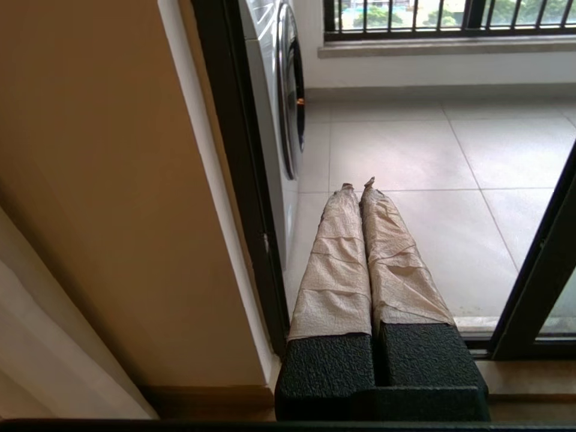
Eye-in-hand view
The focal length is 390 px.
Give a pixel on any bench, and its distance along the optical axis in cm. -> Bench not visible.
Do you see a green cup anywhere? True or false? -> False.
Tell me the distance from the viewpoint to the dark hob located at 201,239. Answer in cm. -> Not found.
How much distance separates the camera from the beige wall located at 89,179? Answer in cm. -> 58.1
Which one is more in the foreground, the spot at pixel 204,48 or the spot at pixel 198,245? -> spot at pixel 204,48
